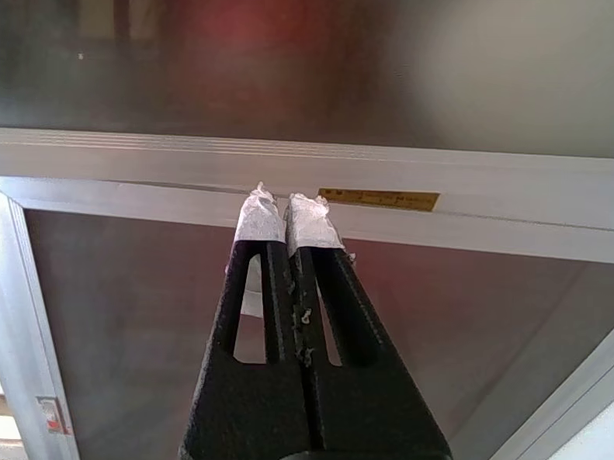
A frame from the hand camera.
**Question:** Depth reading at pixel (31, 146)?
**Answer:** Approximately 33.2 centimetres

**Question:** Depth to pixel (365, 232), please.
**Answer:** Approximately 40.0 centimetres

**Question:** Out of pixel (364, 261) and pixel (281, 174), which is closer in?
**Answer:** Pixel (281, 174)

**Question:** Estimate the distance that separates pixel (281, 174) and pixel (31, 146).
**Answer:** Approximately 18.0 centimetres

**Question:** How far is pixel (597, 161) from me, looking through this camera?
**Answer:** Approximately 38.3 centimetres

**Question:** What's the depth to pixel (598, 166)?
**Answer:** Approximately 38.5 centimetres

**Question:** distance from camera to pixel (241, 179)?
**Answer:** Approximately 36.1 centimetres

